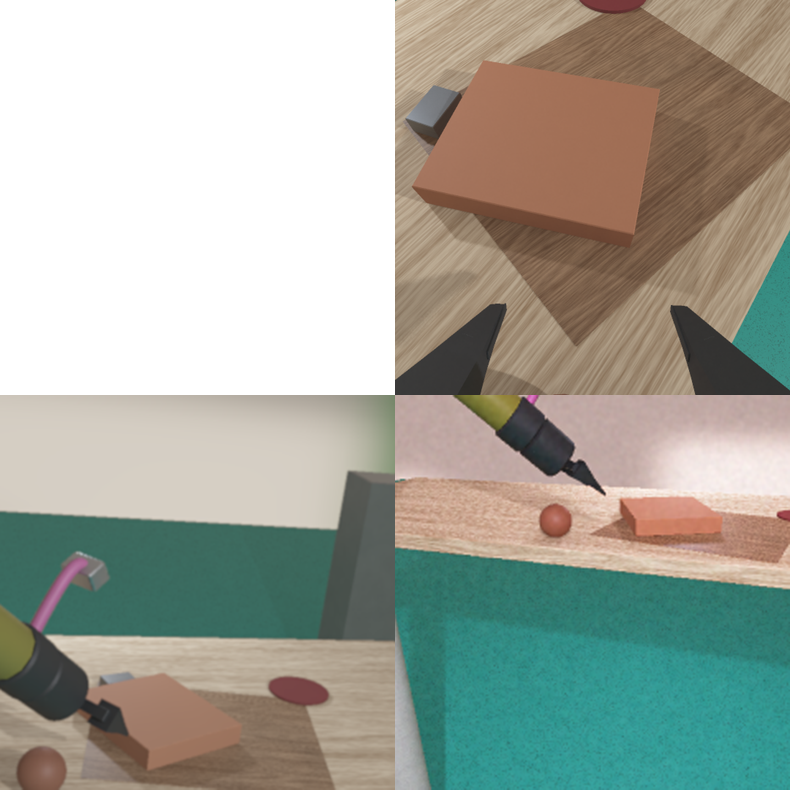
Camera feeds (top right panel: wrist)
1. Would you say the spot at 458,118 is behind the spot at 558,17, depth-wise, from the camera's view?
No.
2. how far away is the block seen at 434,111 from the camera in this shot
In cm, please. A rough figure will do. Answer in a sentence.
Looking through the camera, the block seen at 434,111 is about 31 centimeters away.
3. From the camera's point of view, is the spot at 599,96 more than 61 centimeters away?
No.
4. Is it the spot at 784,132 or the box seen at 545,152 that's farther from the camera? Answer in a sentence.
Seen from the camera, of the spot at 784,132 and the box seen at 545,152 the further one is the spot at 784,132.
5. Where along the depth axis is the spot at 402,286, counting from the camera, in cm? A rough figure will do. Answer in a sentence.
The range from the camera to the spot at 402,286 is 25 centimeters.
6. Tell me the distance from the camera to the spot at 627,119. In cm, please. A rough figure will do. Answer in a sentence.
The camera sees the spot at 627,119 at a depth of 29 centimeters.
7. Estimate depth: the spot at 477,284. In cm, please. A rough figure will do. Answer in a sentence.
The distance from the camera to the spot at 477,284 is 25 centimeters.
